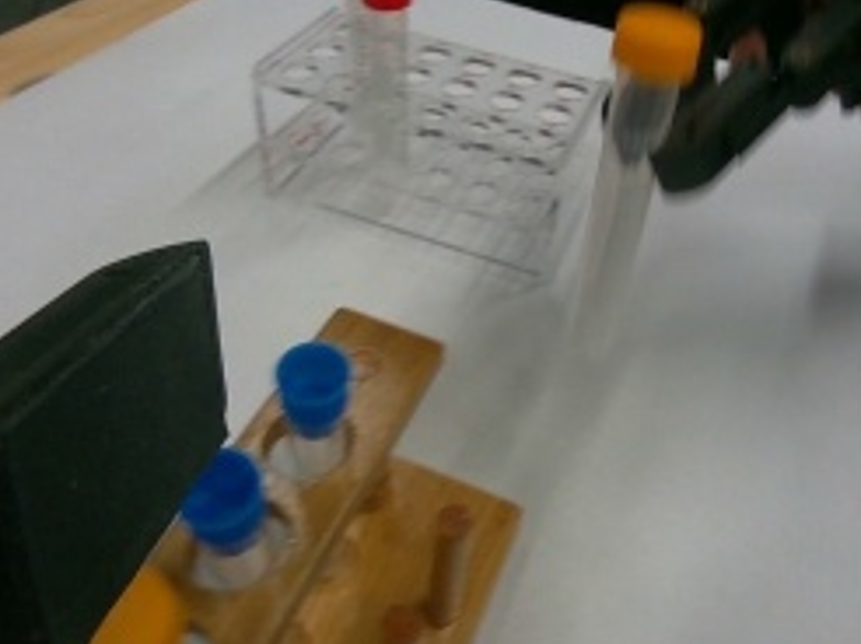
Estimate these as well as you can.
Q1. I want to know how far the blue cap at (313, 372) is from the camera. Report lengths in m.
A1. around 0.165 m

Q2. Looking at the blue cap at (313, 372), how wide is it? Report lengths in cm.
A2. around 1.4 cm

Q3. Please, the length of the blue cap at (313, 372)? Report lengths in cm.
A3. around 2.0 cm

